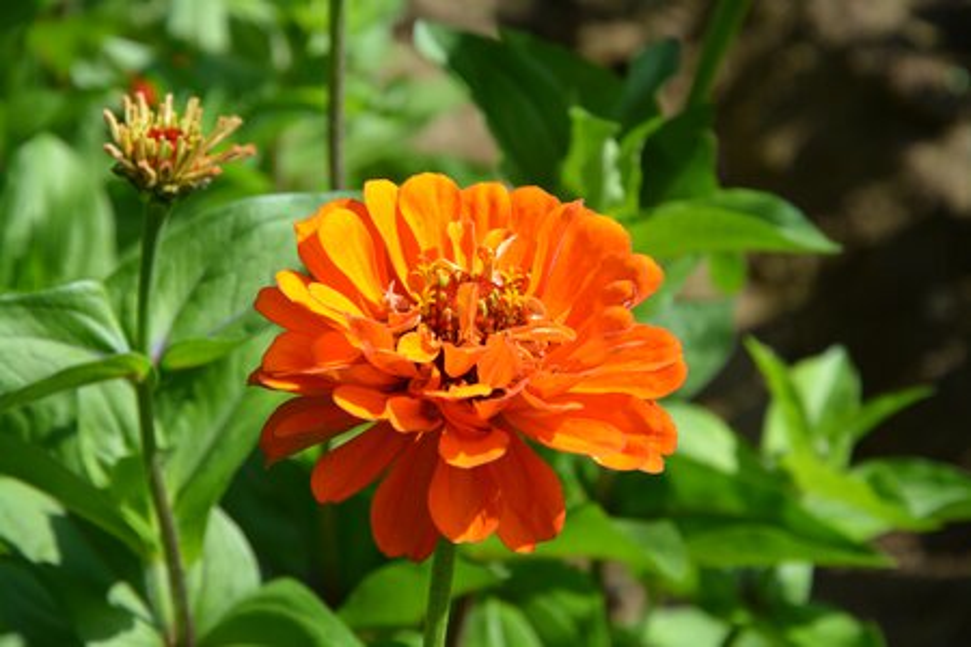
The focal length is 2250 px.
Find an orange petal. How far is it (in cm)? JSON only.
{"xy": [568, 430], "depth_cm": 36.7}
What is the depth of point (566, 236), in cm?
39.2
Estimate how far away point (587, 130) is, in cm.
49.4
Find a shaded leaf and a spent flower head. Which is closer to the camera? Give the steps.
Shaded leaf: pixel (726, 225), depth: about 49.2 cm
Spent flower head: pixel (169, 147), depth: about 39.4 cm
Compare the depths: 39.4 < 49.2
Closer: spent flower head
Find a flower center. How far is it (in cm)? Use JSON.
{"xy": [471, 300], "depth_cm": 38.6}
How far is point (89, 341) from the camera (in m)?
0.428
